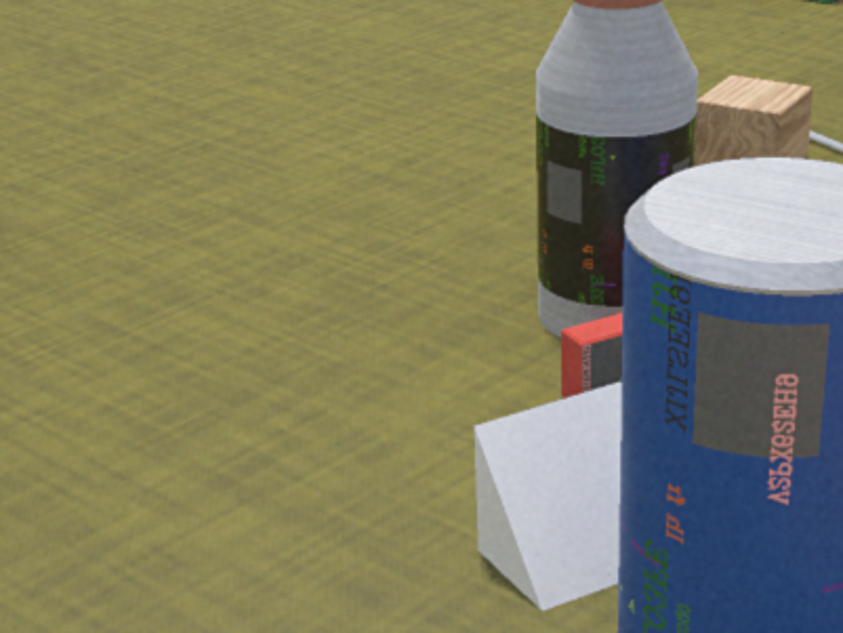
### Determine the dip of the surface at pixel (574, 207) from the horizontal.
90 degrees

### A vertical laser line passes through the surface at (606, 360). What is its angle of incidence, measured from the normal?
90 degrees

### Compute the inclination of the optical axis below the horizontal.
26 degrees

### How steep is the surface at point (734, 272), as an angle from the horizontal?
45 degrees

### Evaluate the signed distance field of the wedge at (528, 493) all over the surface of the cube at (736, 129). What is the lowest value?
240 mm

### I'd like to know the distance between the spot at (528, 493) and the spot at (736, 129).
281 mm

